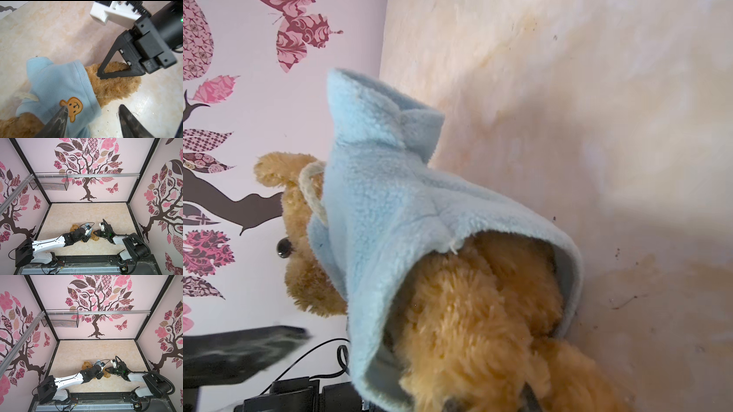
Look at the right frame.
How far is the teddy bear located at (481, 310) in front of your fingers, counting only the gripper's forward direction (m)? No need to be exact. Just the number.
0.01
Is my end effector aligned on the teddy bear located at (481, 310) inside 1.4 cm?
no
